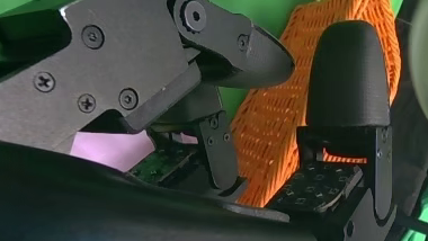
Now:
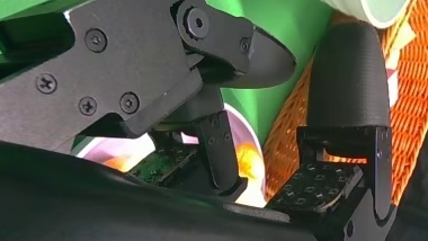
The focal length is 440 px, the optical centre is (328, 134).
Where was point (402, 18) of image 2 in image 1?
hidden
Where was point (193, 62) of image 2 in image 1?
on the gripper
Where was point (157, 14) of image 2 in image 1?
on the gripper
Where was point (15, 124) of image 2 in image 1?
on the gripper
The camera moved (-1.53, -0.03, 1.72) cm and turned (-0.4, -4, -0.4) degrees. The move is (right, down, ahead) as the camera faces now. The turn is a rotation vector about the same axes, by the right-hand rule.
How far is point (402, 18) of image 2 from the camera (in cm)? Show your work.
Same point in image 1: hidden, so can't triangulate
Depth ≈ 35.5 cm
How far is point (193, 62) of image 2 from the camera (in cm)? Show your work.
Same point in image 1: it moves with the camera, so can't triangulate
Depth ≈ 11.5 cm
